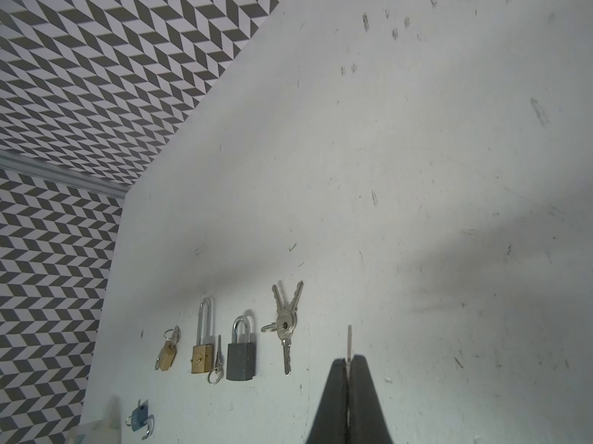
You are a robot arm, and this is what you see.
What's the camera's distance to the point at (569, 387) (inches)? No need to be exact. approx. 3in
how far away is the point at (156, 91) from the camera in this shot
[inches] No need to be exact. approx. 21in
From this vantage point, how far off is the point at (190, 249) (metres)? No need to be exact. approx. 0.39m
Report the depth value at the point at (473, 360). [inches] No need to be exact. approx. 4in
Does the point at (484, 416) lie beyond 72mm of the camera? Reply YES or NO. YES
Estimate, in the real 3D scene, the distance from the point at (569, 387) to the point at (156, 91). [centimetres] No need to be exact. approx. 66cm
